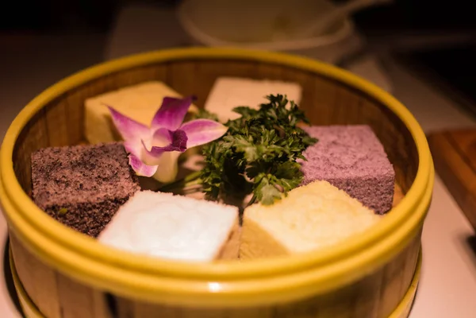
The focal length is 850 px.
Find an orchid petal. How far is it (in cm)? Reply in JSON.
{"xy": [202, 131], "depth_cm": 41.0}
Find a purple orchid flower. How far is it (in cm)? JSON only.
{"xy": [163, 137], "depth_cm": 41.3}
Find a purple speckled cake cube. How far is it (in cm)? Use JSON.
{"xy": [351, 164], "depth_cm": 41.2}
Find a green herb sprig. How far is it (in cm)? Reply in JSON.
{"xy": [254, 155], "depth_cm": 39.0}
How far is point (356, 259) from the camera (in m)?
0.327
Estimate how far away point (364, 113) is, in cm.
45.7
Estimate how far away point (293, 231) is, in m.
0.355
